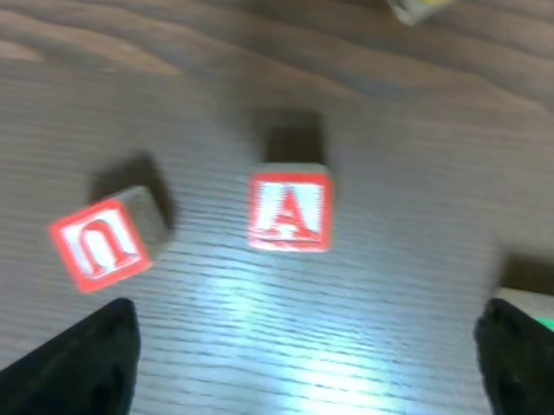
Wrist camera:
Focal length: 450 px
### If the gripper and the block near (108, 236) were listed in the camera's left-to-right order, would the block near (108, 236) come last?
no

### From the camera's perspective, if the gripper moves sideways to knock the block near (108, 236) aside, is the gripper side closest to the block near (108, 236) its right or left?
left

